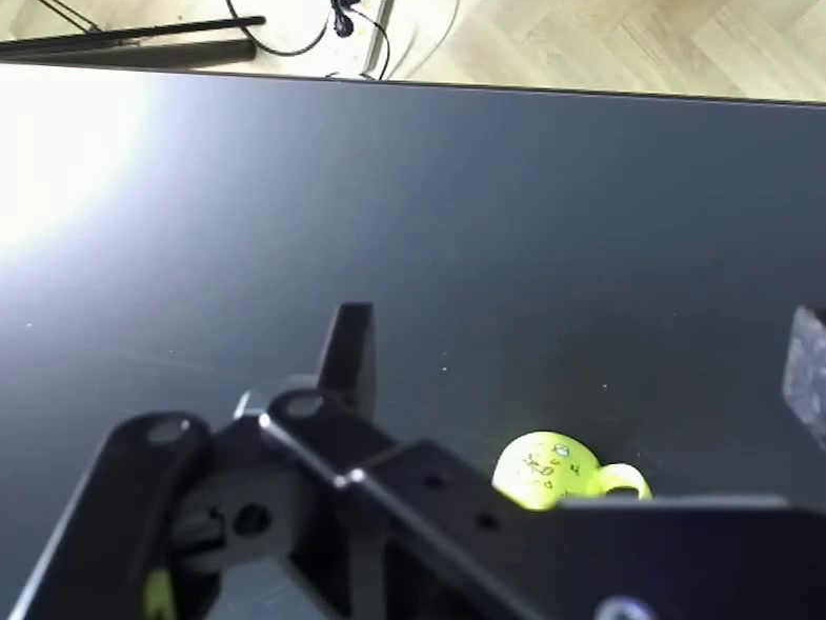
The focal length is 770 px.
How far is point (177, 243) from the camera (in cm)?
61.9
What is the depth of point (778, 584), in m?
0.083
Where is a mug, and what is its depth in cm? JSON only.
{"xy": [547, 468], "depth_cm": 54.0}
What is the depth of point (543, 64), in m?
1.308
